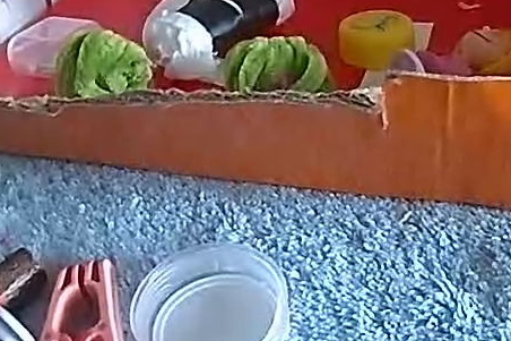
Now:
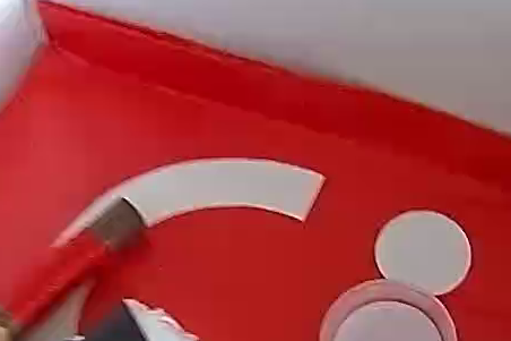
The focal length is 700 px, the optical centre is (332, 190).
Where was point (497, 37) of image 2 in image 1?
out of view
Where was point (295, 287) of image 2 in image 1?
out of view
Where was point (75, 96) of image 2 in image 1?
out of view
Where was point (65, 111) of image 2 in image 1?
out of view
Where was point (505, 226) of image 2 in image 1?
out of view
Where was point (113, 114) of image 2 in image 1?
out of view
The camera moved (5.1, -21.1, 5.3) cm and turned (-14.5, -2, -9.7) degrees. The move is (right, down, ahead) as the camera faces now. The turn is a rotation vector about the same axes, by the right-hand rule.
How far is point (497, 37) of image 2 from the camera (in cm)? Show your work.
Same point in image 1: out of view, so can't triangulate
Depth ≈ 22.2 cm
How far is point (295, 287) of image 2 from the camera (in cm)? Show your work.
Same point in image 1: out of view, so can't triangulate
Depth ≈ 24.3 cm
